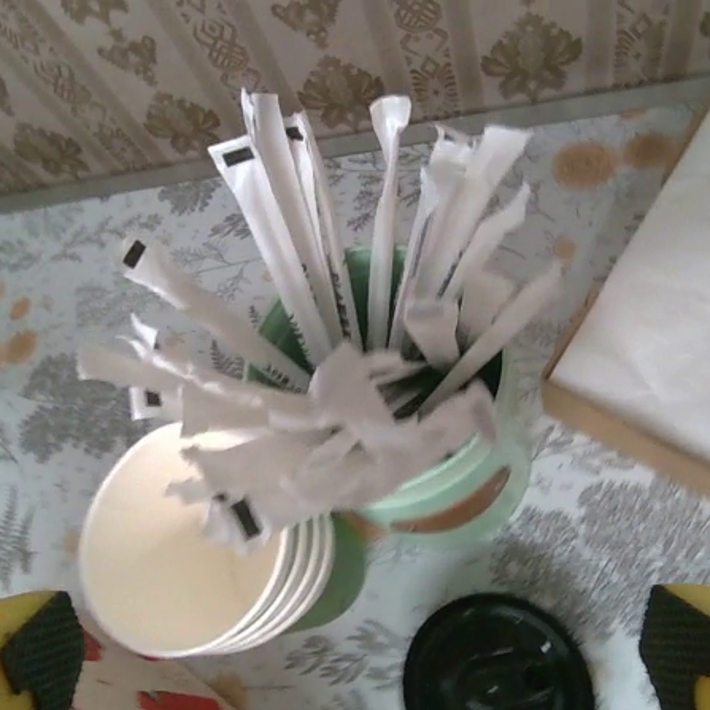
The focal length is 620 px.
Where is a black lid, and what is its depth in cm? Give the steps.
Position in the image: (497, 680)
Opposite edges: (402, 677), (590, 677)
Apparent size = 590 − 402 = 188 px
Real size ≈ 8.9 cm
Distance = focal length × real size ÷ apparent size = 620 × 8.9 ÷ 188 = 29.4 cm
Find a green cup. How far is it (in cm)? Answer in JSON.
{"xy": [478, 477], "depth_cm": 24.4}
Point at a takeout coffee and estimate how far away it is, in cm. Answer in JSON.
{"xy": [185, 556], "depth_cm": 24.3}
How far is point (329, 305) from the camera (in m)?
0.252
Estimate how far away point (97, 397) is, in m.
0.471
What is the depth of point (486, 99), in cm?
47.4
